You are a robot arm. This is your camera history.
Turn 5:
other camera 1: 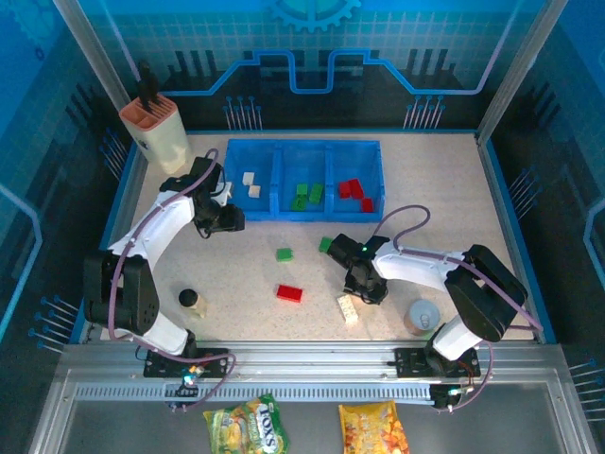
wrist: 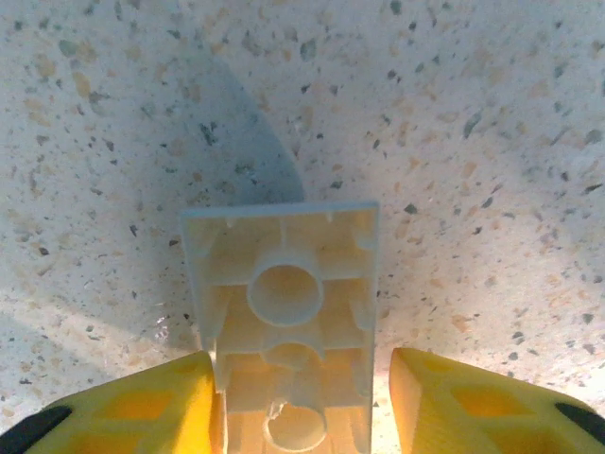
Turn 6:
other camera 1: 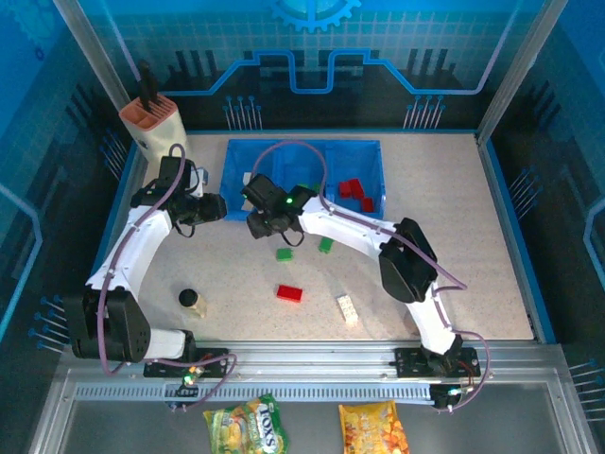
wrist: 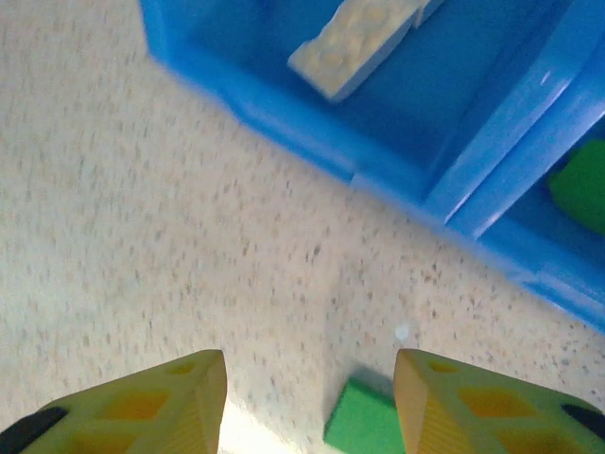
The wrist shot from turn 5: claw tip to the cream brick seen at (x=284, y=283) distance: 0.029 m
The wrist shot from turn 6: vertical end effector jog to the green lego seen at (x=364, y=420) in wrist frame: 0.093 m down
